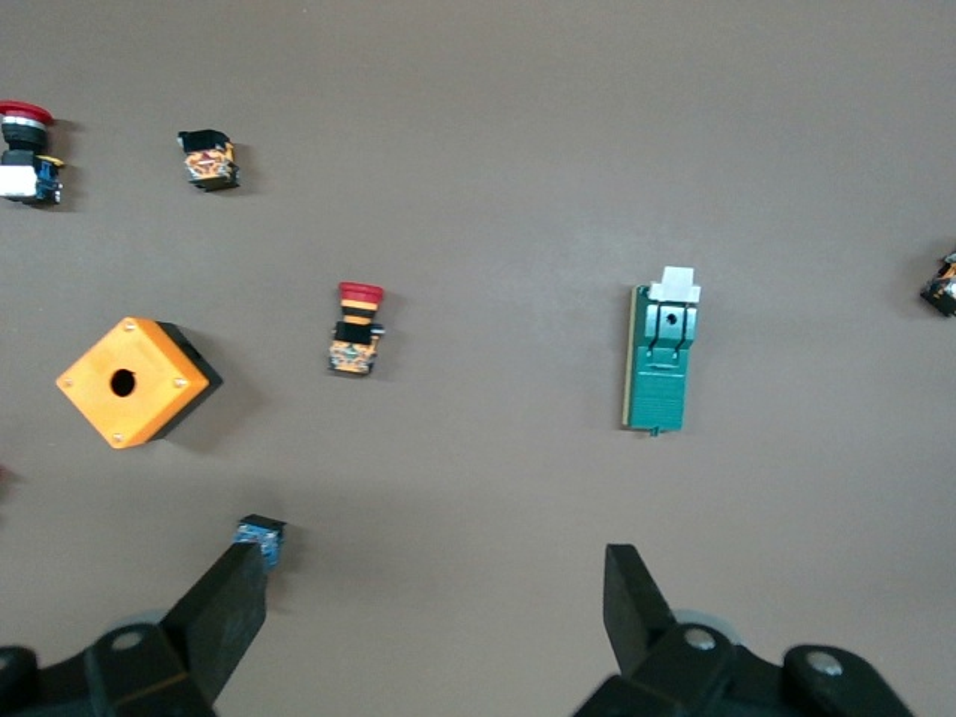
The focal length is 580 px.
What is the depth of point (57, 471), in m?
0.505
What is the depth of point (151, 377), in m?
0.441
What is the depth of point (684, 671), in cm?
9.6
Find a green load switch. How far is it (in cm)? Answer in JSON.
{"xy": [662, 306], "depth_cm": 45.9}
